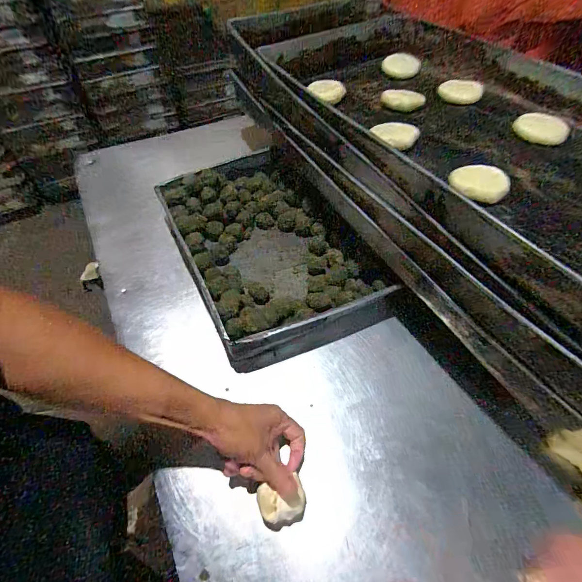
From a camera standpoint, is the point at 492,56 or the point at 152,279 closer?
the point at 152,279

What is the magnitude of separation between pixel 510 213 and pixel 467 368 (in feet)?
0.710

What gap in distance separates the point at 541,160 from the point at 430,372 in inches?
13.09

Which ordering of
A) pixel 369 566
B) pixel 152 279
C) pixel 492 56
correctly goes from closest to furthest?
pixel 369 566
pixel 152 279
pixel 492 56

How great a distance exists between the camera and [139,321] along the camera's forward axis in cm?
54.2

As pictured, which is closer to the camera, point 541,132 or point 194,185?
point 541,132

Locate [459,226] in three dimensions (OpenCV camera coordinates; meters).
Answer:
(0.179, -0.069, 0.367)

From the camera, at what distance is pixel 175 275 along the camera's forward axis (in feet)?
1.942

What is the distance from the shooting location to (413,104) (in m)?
0.588

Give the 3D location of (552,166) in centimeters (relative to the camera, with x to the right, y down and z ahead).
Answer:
(35.8, -17.1, 47.3)

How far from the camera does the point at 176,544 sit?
1.242ft

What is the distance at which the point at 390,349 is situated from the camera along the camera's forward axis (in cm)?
51.9

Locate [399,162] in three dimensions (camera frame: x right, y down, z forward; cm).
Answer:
(12.7, -15.1, 40.5)

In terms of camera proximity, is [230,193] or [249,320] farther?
[230,193]

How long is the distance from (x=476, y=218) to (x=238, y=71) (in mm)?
485

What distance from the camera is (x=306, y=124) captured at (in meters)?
0.513

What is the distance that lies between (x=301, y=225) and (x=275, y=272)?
0.374 ft

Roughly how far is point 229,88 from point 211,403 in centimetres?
56.5

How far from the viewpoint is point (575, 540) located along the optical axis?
0.386m

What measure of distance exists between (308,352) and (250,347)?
87mm

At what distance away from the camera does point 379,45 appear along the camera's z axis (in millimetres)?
671

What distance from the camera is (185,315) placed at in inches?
21.80

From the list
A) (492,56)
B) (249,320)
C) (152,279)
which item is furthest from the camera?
(492,56)
